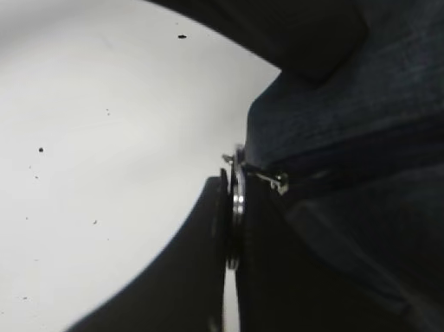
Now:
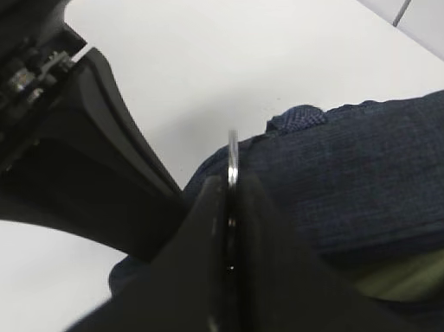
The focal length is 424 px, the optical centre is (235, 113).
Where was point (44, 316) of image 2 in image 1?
[159, 210]
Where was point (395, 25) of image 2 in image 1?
out of view
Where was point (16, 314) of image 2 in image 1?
[131, 208]
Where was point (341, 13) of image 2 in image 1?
out of view
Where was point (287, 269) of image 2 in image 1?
on the gripper
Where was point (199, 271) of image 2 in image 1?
on the gripper
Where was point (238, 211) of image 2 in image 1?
on the gripper
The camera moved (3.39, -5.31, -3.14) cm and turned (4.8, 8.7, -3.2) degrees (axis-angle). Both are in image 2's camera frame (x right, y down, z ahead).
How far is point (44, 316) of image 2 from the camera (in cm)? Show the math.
Match in image 1: (159, 210)
Lens distortion: small
Corrected for the turn = (159, 210) rotated by (-4.8, -8.7, 3.2) degrees = (81, 247)
Disparity in y = 247 - 316 = -69 px
Pixels from centre = 247 - 113 = 134 px
Depth = (focal length * move down - pixels from centre * move ahead) / disparity = (424 * (-5.31) - 134 * (-3.14)) / (-69) = (-2251.44 - (-420.76)) / (-69) = -1830.68 / (-69) = 26.5 cm
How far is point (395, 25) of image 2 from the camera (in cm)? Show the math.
Match in image 1: out of view, so can't triangulate
Depth: about 54.2 cm
